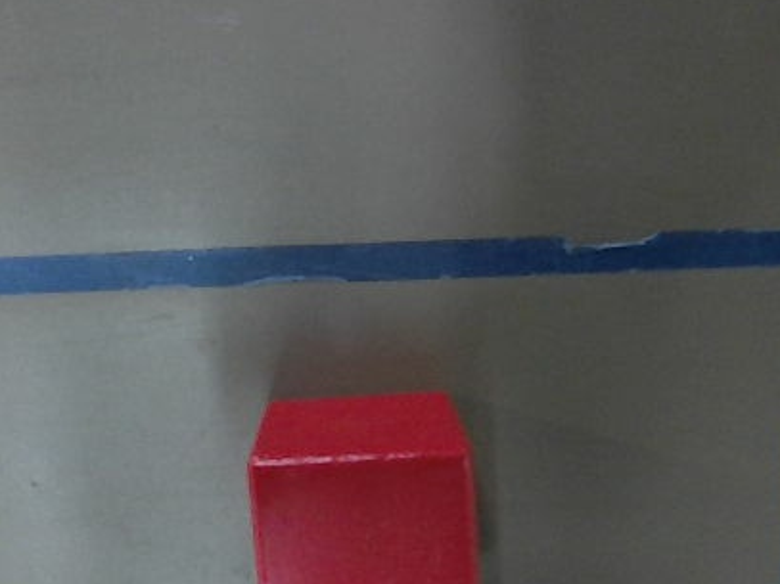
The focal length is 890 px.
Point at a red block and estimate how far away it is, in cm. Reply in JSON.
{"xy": [363, 485], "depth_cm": 18.7}
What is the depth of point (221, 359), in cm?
23.5
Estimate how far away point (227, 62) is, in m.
0.22
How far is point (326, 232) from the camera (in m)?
0.23
